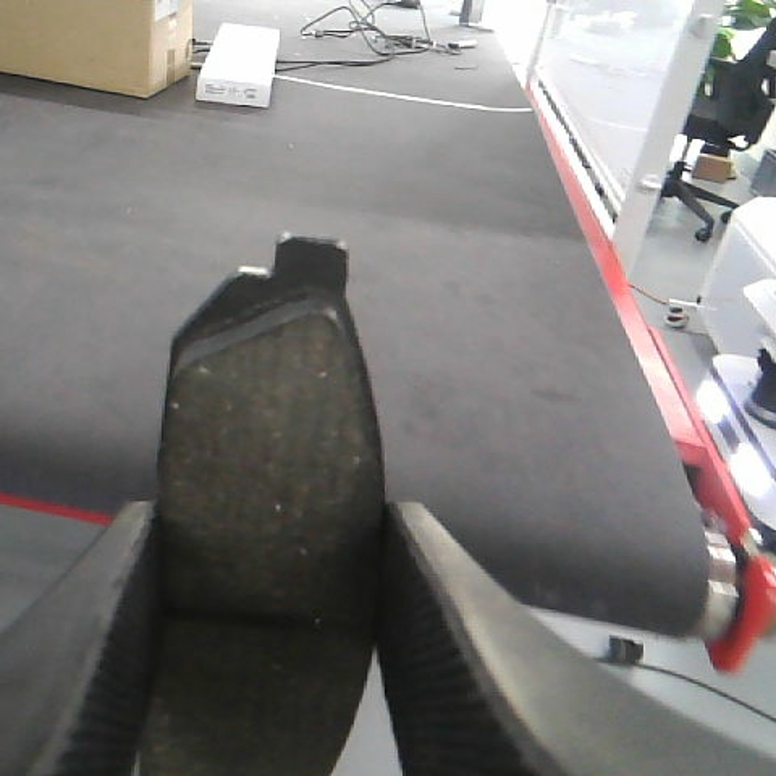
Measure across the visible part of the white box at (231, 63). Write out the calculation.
Physical span ≈ 13.7 cm
Edge pixels: (205, 60), (274, 69)
Span in pixels = √((274 − 205)² + (69 − 60)²) = 70 px
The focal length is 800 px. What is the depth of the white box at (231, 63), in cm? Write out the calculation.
Depth = focal length × physical span / span in pixels = 800 × 13.7 / 70 = 156.6 cm
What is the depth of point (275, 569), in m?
0.12
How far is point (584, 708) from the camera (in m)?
0.07
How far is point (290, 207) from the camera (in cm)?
108.2
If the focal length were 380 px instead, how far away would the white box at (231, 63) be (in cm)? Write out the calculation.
Depth = focal length × physical span / span in pixels = 380 × 13.7 / 70 = 74.4 cm
